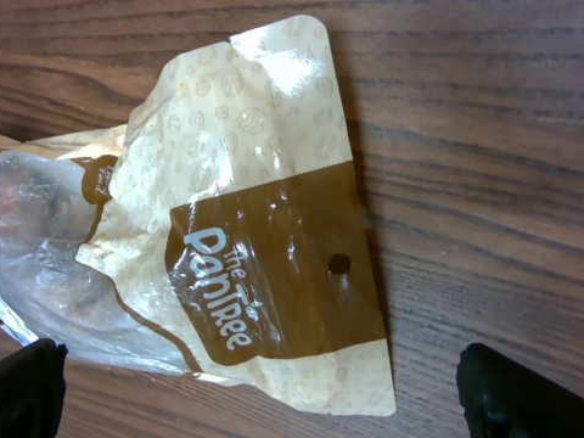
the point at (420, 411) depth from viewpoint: 162mm
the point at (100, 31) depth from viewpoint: 158mm
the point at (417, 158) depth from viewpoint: 132mm
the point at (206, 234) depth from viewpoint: 132mm
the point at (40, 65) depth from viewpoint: 174mm
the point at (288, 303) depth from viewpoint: 137mm
